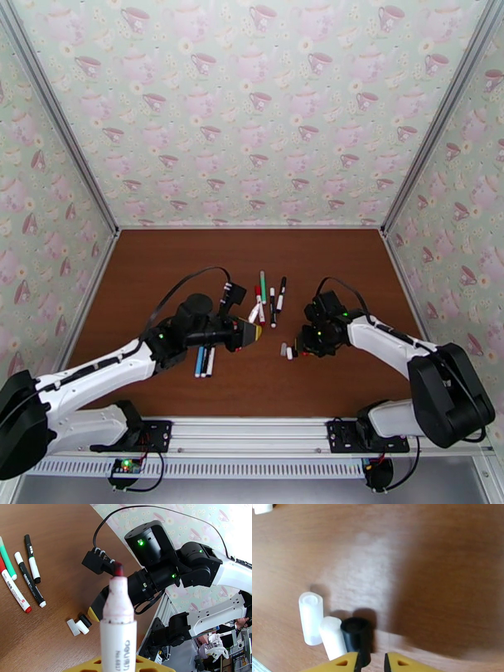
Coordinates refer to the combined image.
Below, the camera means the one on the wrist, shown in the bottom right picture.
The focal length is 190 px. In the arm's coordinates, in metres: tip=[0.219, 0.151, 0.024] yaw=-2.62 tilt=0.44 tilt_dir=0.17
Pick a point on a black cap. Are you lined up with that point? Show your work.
Black cap: at (357, 633)
Spot straight below the gripper: (392, 637)
Offset right in the image: about -0.015 m
Offset up in the image: about 0.008 m
Image right, in the arm's axes = (cos(yaw), sin(yaw)) = (cos(-2.62), sin(-2.62)) = (-0.867, -0.498)
Image up, in the arm's axes = (-sin(yaw), cos(yaw)) = (0.498, -0.867)
Move = offset right * image right + offset up * image up = -0.015 * (-0.867, -0.498) + 0.008 * (0.498, -0.867) = (0.017, 0.001) m
Target = tip + move = (0.219, 0.151) + (0.017, 0.001) = (0.236, 0.152) m
Length of the move = sqrt(0.017^2 + 0.001^2) = 0.017 m
Lined up (within 0.02 m)? 0.017 < 0.02, so yes
